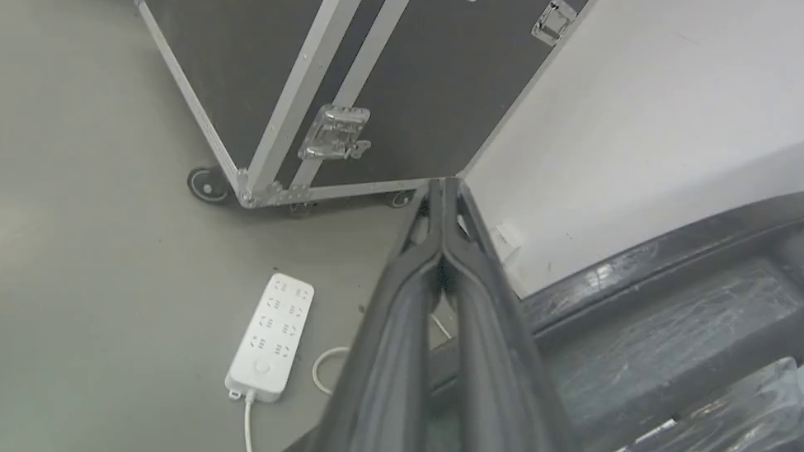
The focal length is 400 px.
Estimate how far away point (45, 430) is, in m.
0.497
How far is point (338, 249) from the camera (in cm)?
107.4
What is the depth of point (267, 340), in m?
0.739
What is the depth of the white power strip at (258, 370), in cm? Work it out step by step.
True size ≈ 10.0 cm
Edge pixels: (232, 361), (288, 380)
Size in the image = √((288 - 232)² + (380 - 361)²) = 59 px
Distance = focal length × true size / size in the image = 400 × 10.0 / 59 = 67.8 cm
